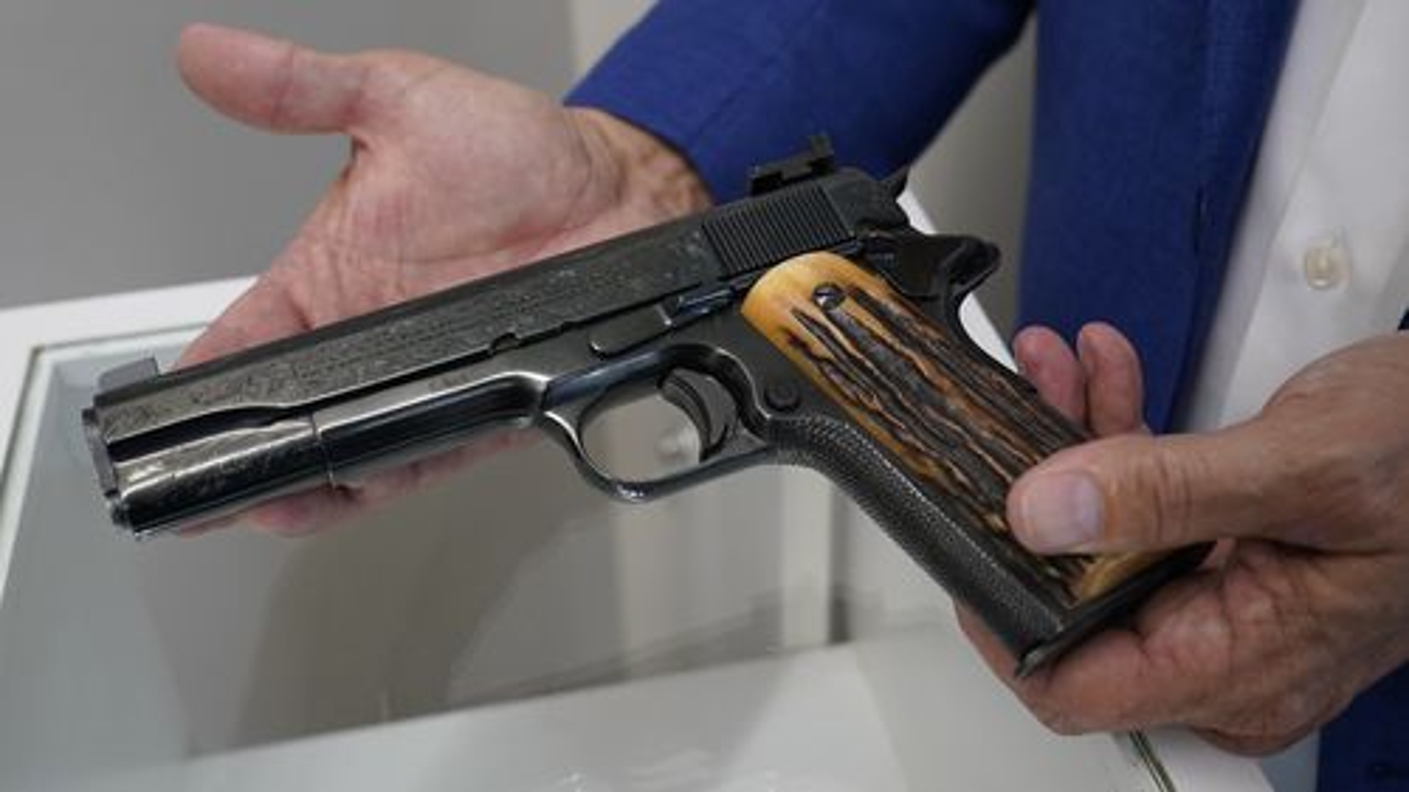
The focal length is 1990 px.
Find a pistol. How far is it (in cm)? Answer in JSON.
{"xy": [691, 333], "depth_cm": 46.8}
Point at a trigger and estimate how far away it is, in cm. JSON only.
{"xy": [703, 407], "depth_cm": 46.6}
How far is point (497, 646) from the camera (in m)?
0.598
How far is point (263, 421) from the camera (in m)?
0.437
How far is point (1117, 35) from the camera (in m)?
0.530
